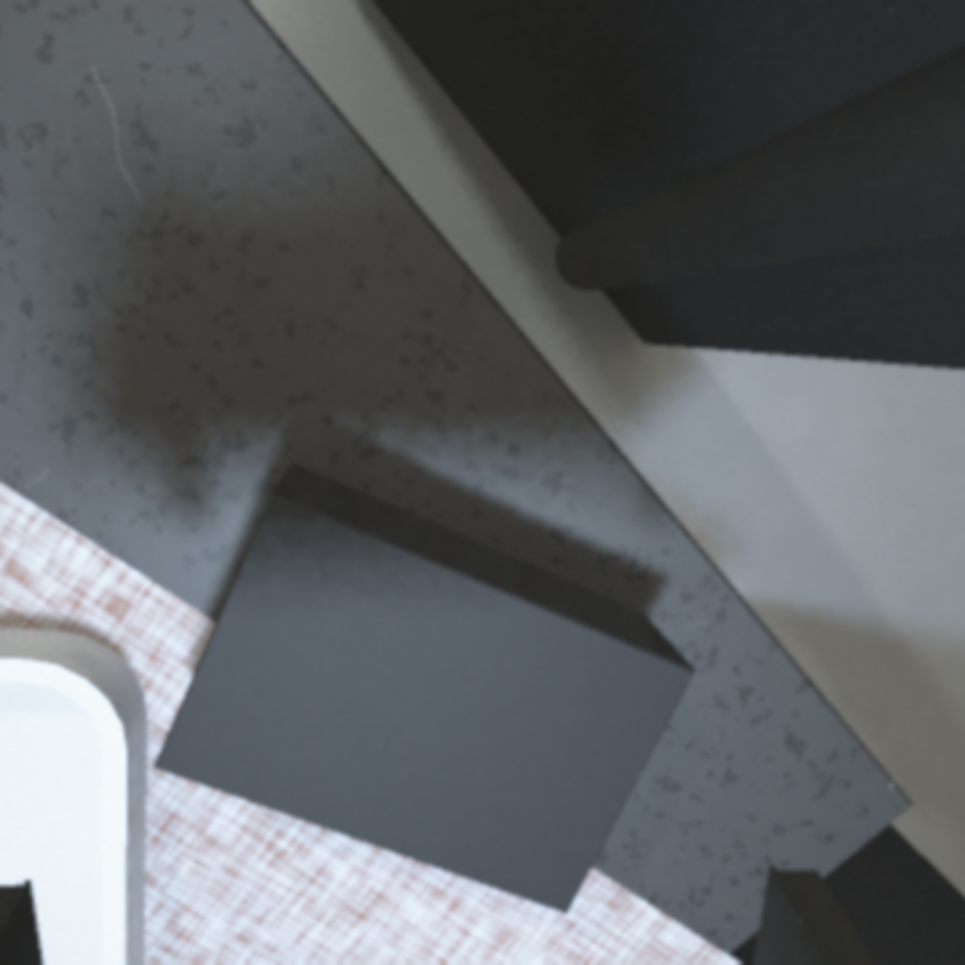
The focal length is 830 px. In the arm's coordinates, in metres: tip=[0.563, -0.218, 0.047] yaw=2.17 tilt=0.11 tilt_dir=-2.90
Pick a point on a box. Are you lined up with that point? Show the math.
Box: at (424, 692)
Where the gripper would land: (398, 673)
Offset right in the picture ≈ 0.007 m
Offset up in the picture ≈ -0.006 m
Picture right, in the arm's axes = (cos(yaw), sin(yaw)) = (cos(2.17), sin(2.17)) = (-0.564, 0.826)
Picture up, in the arm's axes = (-sin(yaw), cos(yaw)) = (-0.826, -0.564)
Move = offset right × picture right + offset up × picture up = 0.007 × (-0.564, 0.826) + (-0.006) × (-0.826, -0.564) = (0.001, 0.009) m
Goal = tip + move = (0.563, -0.218) + (0.001, 0.009) = (0.564, -0.209) m
Length of the move = √(0.001² + 0.009²) = 0.009 m
Lined up (within 0.02 m)? 0.009 < 0.02, so yes
